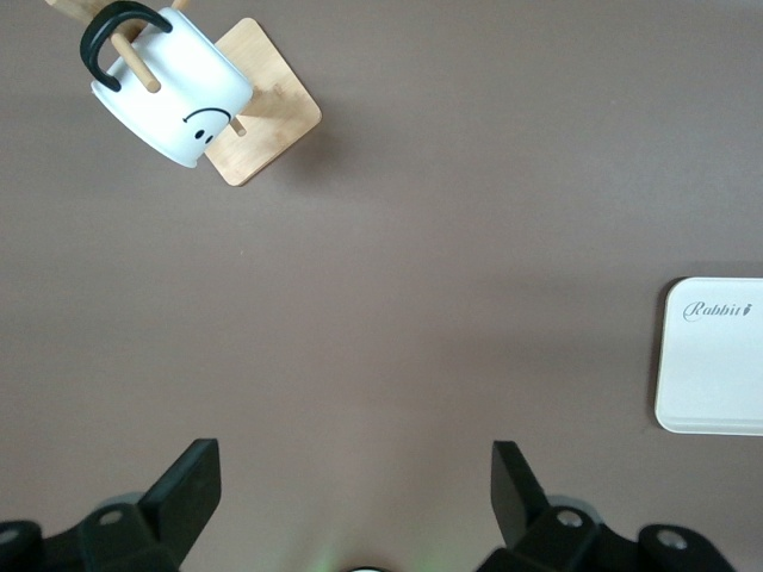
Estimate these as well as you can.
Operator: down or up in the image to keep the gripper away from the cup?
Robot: Down
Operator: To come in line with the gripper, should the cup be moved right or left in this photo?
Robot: Right
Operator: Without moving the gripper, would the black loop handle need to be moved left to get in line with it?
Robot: No
